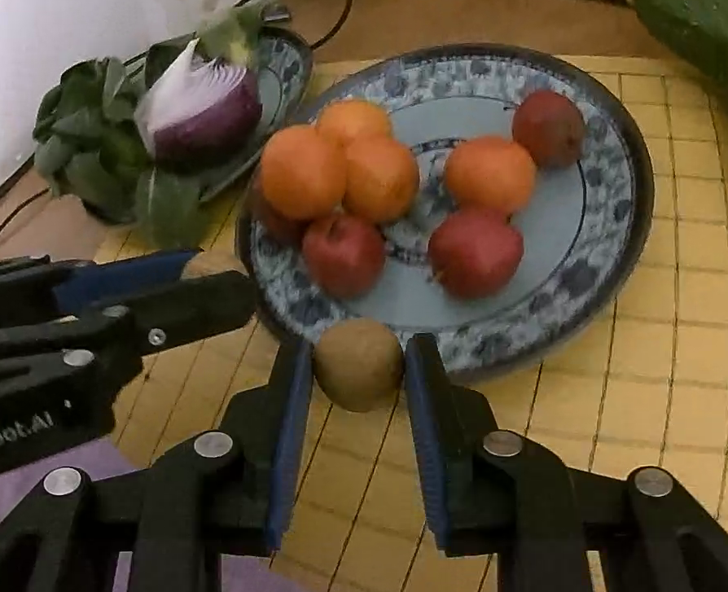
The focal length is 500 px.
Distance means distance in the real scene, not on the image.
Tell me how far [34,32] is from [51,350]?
0.38 metres

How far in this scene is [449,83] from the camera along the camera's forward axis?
233 millimetres

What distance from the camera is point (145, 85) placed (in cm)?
26.8

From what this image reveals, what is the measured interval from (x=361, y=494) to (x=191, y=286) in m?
0.09

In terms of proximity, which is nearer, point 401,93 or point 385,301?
point 385,301

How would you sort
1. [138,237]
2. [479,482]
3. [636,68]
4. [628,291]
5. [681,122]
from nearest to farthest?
[479,482], [628,291], [681,122], [636,68], [138,237]

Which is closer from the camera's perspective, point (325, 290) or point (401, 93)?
point (325, 290)

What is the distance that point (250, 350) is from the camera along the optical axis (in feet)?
0.68

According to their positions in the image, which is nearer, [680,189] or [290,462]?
[290,462]

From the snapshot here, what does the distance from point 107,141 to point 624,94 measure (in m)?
0.27

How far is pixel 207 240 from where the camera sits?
0.25 metres

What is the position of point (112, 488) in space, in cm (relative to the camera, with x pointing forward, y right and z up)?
(7.5, -4.3, -3.5)

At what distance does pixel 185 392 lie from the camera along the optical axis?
0.684 ft

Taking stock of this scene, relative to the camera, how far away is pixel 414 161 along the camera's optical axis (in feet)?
0.62

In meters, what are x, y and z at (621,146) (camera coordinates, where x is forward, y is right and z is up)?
(0.175, 0.104, 0.057)

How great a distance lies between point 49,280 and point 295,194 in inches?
3.66

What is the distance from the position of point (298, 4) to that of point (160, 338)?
0.34 m

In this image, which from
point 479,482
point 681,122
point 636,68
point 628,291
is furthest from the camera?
point 636,68

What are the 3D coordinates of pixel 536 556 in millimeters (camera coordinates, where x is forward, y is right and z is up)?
(59, 23, -36)

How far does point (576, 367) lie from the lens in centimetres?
16.0

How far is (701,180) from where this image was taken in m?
0.17

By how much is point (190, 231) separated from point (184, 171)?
0.109 ft

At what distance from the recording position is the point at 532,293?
0.17m
